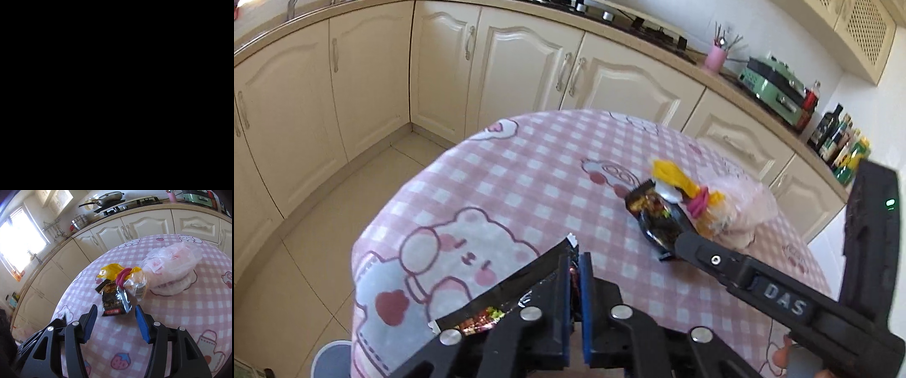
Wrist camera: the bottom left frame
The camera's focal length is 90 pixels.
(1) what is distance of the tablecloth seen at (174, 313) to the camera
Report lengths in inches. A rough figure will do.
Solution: 4 inches
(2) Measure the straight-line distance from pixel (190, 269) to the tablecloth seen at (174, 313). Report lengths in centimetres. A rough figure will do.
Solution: 7 centimetres
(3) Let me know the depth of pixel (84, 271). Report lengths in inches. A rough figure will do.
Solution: 11 inches
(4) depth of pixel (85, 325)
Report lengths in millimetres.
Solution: 77 millimetres
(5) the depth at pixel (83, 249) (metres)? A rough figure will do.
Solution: 1.16 metres
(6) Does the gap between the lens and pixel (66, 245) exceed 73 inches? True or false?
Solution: false
